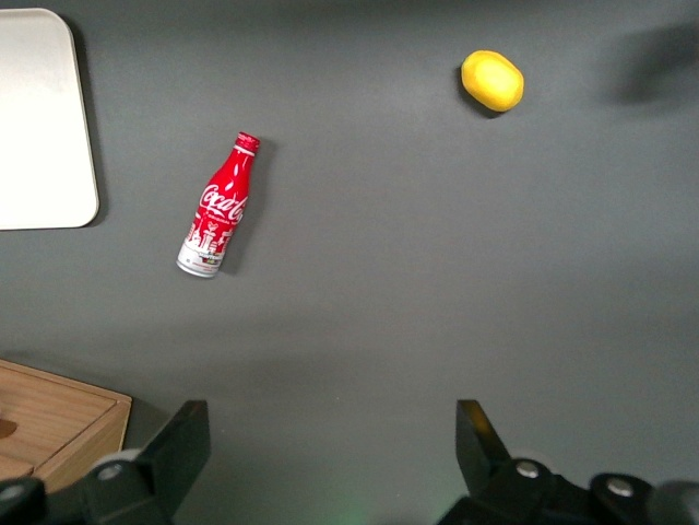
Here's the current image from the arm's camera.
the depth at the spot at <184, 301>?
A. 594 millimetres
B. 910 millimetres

A

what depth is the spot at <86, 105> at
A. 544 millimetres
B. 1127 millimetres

A

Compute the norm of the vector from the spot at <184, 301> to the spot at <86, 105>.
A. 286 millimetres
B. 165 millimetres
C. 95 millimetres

A

